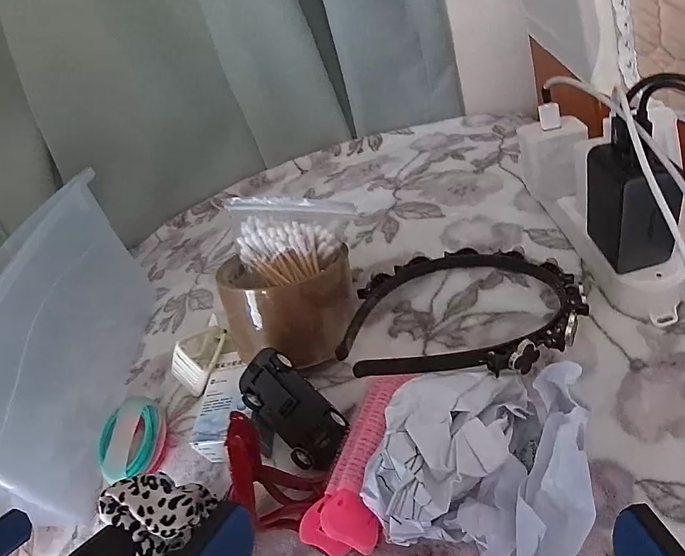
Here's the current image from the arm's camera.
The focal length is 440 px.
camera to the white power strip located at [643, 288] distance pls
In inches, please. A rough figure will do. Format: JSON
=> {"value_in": 8}
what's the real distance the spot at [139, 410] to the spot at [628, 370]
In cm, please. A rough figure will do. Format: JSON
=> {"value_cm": 32}
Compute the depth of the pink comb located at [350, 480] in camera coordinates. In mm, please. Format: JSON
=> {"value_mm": 173}
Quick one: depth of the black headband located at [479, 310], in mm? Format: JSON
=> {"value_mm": 262}
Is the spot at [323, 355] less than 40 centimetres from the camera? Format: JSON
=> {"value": true}
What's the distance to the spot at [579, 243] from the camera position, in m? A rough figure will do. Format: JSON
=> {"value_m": 0.26}
